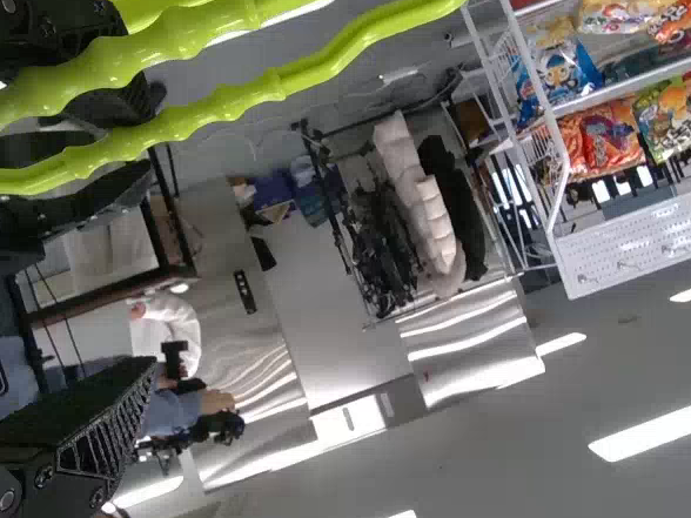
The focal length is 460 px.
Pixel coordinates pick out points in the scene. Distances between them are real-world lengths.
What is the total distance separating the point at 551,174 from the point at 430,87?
2.271 metres

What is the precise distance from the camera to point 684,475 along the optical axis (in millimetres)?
2419

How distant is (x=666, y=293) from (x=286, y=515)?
5.015 meters

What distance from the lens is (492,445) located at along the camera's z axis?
3422mm

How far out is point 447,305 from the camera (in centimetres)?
373.3

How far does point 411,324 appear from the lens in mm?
3749

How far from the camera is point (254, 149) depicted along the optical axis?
3.447 meters

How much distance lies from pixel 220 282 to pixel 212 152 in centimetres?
109.2

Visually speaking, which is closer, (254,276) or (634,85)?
(634,85)

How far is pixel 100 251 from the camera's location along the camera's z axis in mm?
2014

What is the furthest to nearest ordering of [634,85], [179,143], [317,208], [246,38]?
[317,208], [179,143], [246,38], [634,85]

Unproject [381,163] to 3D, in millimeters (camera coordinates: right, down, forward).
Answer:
(269, -721, 3484)

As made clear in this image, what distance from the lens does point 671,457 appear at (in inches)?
101.87

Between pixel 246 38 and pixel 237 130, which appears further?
pixel 237 130

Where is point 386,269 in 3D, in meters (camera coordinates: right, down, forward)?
(0.281, 0.072, 3.230)

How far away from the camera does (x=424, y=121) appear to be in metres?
3.823

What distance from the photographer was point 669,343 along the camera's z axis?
410.2cm

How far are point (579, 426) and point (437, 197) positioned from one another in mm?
1888

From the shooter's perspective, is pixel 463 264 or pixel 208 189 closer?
pixel 463 264

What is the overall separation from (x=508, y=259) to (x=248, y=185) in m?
2.275

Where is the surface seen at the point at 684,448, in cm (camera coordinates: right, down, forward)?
(190.6, 106.5, 262.6)

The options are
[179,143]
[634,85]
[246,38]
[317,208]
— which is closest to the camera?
[634,85]

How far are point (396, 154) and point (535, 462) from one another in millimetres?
2232
